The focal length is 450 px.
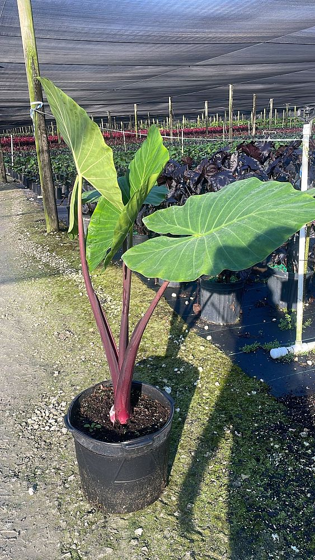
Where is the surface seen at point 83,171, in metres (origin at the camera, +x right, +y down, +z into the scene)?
(-0.27, -0.40, 1.69)

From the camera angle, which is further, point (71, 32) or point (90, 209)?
point (71, 32)

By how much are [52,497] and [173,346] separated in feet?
4.83

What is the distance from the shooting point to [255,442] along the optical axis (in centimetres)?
226

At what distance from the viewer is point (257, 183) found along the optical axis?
62.0 inches

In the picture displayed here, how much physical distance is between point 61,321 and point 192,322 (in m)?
1.11

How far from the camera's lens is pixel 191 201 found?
1704 millimetres

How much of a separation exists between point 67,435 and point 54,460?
204 millimetres

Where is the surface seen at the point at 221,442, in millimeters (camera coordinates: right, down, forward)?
(323, 814, 2277)

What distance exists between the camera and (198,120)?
2669cm

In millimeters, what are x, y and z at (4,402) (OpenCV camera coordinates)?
(-929, 744, 2744)

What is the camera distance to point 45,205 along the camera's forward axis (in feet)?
20.5

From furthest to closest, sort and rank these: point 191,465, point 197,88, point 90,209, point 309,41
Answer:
point 197,88, point 309,41, point 90,209, point 191,465

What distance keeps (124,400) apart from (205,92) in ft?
49.0

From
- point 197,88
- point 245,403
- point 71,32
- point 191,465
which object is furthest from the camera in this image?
point 197,88

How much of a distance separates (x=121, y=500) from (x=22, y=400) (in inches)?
44.4

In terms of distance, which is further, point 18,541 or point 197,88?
point 197,88

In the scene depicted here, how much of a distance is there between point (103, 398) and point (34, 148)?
22.4 m

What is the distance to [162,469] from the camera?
6.29ft

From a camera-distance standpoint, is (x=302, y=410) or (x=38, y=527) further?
(x=302, y=410)

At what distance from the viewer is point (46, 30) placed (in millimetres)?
6523

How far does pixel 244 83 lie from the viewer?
1377 cm

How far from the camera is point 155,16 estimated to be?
6.33m
